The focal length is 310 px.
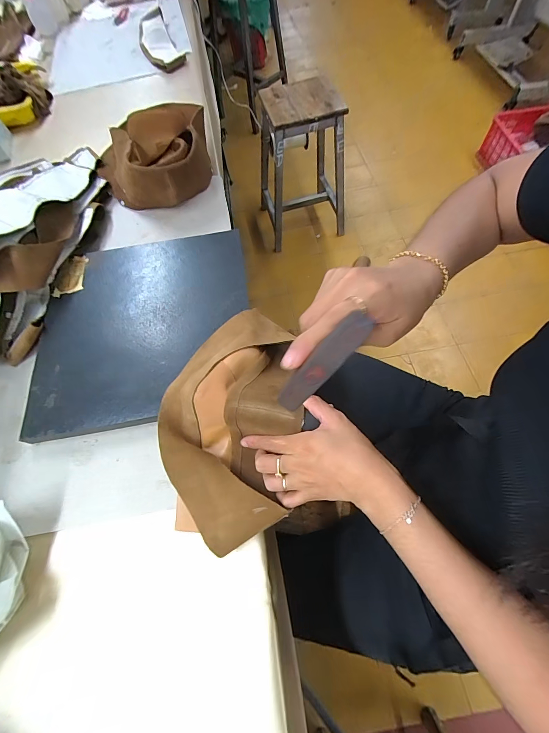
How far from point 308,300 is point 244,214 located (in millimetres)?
647

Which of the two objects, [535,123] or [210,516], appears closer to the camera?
[210,516]

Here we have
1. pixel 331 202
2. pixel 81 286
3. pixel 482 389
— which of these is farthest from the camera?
pixel 331 202

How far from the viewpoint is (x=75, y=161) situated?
2.025ft

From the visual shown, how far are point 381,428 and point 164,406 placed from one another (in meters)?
0.34

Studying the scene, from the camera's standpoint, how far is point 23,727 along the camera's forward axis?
0.29m

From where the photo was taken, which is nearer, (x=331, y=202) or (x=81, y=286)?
(x=81, y=286)

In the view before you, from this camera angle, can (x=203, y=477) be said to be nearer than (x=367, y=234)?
Yes

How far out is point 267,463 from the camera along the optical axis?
32.4 cm

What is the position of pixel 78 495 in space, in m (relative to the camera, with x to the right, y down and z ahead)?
(-0.230, 0.151, 0.362)

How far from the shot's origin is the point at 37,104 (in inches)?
28.72

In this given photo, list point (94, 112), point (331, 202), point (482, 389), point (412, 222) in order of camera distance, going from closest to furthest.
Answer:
point (94, 112), point (482, 389), point (331, 202), point (412, 222)

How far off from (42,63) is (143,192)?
81.8cm

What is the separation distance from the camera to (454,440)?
38.3cm

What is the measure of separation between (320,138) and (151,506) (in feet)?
4.97

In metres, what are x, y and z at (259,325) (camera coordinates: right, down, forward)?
(-0.021, -0.056, 0.428)

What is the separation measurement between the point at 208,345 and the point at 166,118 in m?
0.45

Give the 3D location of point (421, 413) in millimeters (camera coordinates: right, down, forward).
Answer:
(242, 77, 508)

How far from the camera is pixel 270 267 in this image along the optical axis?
4.402 feet

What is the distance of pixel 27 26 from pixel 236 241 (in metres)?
1.15

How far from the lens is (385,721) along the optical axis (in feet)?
2.59

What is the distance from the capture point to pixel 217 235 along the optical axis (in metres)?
0.51

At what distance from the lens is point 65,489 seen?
0.37 meters
